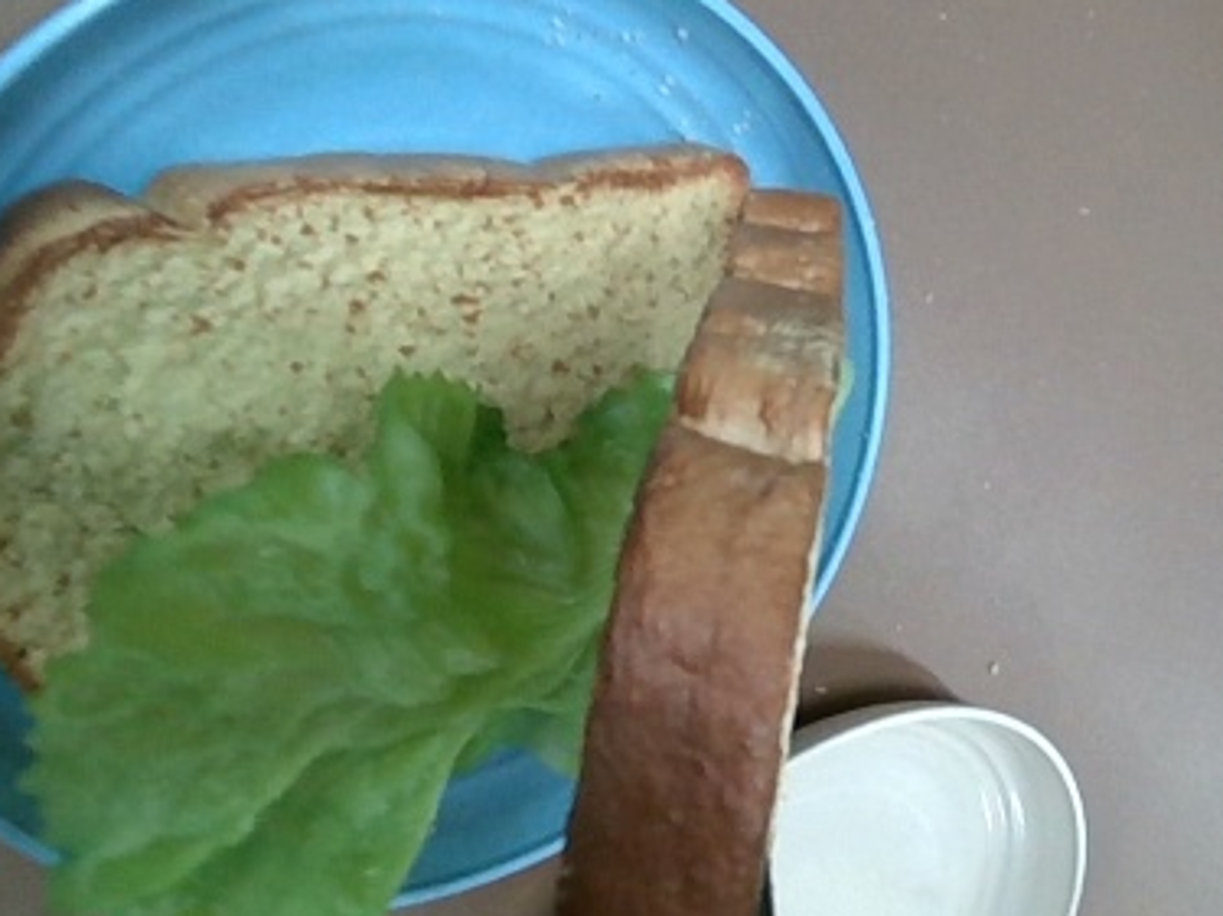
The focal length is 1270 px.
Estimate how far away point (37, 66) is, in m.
0.179
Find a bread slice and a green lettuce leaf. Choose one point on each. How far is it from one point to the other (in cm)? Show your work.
Bread slice: pixel (151, 347), depth ≈ 19.7 cm
Green lettuce leaf: pixel (340, 634), depth ≈ 19.0 cm
Offset across the image ≈ 5.4 cm
Depth offset = 19.7 - 19.0 = 0.7 cm
Straight-line distance = √(offset across the image² + depth offset²) = √(5.4² + 0.7²) = 5.4 cm
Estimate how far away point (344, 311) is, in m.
0.207
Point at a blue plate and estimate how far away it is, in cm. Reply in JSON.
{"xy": [441, 24], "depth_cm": 22.0}
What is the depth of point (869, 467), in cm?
29.3
